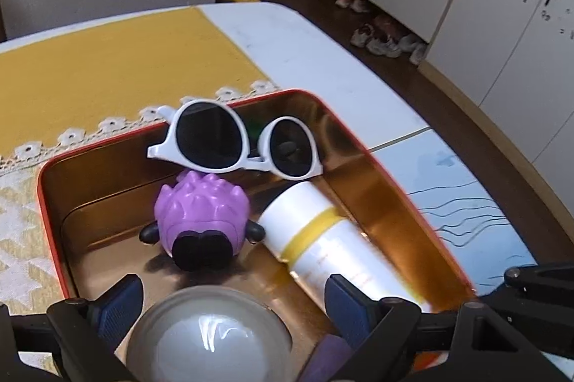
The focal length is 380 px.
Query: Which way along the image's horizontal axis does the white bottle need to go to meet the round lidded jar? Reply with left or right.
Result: left
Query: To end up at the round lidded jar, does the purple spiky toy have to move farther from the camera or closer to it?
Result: closer
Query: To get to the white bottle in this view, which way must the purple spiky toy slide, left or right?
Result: right
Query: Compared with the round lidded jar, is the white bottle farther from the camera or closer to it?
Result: farther
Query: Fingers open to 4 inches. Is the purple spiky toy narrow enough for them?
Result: yep
